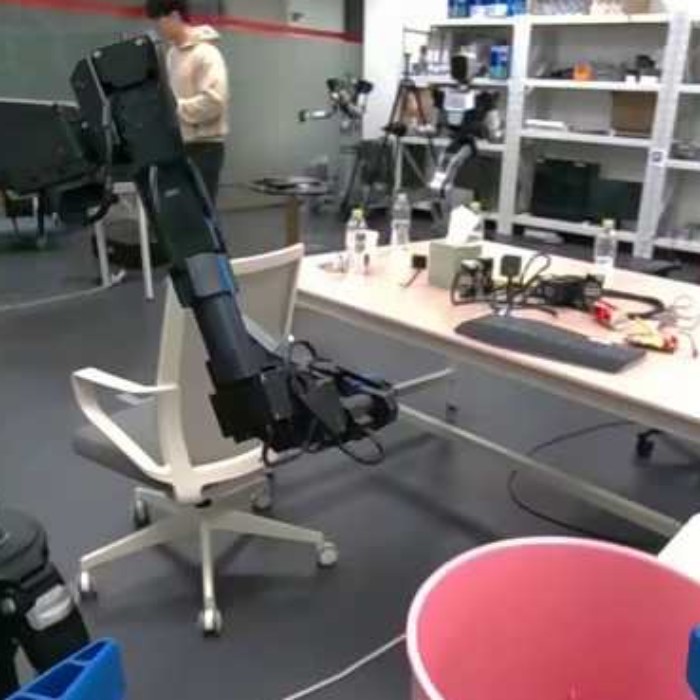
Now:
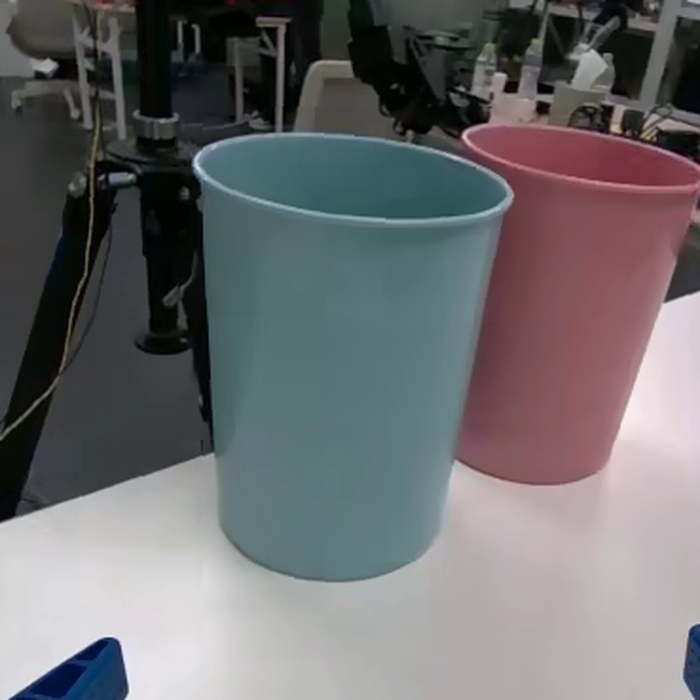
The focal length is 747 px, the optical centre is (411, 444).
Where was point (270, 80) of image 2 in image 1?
[134, 239]
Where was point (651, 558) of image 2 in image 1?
out of view
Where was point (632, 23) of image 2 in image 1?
[481, 147]
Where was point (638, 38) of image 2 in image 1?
[488, 159]
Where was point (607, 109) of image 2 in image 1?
[487, 262]
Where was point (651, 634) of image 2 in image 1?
out of view
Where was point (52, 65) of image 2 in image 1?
out of view
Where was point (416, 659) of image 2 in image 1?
out of view
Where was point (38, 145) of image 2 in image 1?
out of view
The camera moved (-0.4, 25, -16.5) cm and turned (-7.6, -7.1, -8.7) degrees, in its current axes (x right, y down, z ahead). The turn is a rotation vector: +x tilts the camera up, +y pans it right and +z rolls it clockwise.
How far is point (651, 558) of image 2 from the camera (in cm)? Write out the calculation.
Same point in image 1: out of view, so can't triangulate
Estimated depth ≈ 49.9 cm
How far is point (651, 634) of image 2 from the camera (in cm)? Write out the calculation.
Same point in image 1: out of view, so can't triangulate
Estimated depth ≈ 43.8 cm
